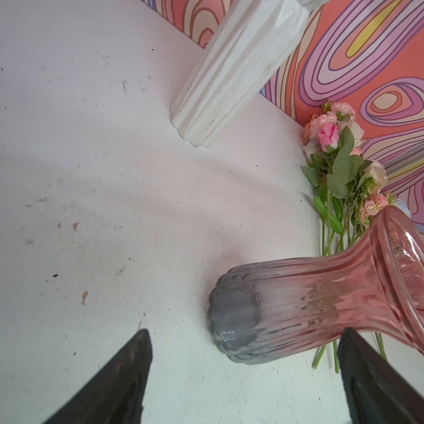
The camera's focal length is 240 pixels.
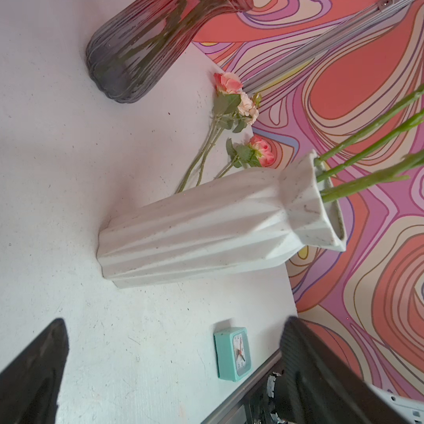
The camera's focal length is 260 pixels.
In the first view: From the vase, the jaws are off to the left as seen in the photo.
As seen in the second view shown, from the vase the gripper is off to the right.
